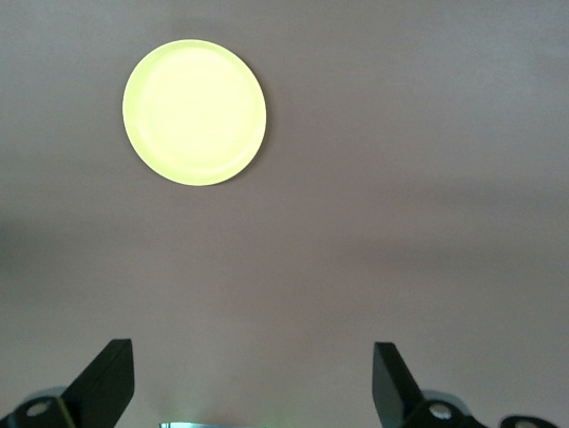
Question: What's the distance from my viewpoint to the surface at (95, 136)?
1) 55.1 centimeters 2) 103.2 centimeters
Answer: 1)

Question: How far into the scene is the yellow plate at (195, 113), counting from the camera?
1) 53.8 centimeters 2) 91.3 centimeters 3) 155.0 centimeters
Answer: 1)

Question: Please compare the surface at (150, 286) and the surface at (265, 106) and say which is nearer to the camera.
1) the surface at (150, 286) 2) the surface at (265, 106)
Answer: 2)

Question: Tell me how far into the scene the surface at (210, 92) sits, measured from the camera.
1) 37.5 centimeters 2) 52.9 centimeters 3) 26.6 centimeters
Answer: 2)

Question: If I'm looking through this camera, how far away is the surface at (144, 134)?
1) 112.7 centimeters 2) 54.5 centimeters
Answer: 2)

Question: Need to know if the surface at (368, 55) is further from the camera than the surface at (527, 358).
1) Yes 2) No
Answer: 2)

Question: Please estimate how far the yellow plate at (195, 113) lies from the surface at (210, 92).
1) 3.4 centimeters 2) 1.6 centimeters
Answer: 1)

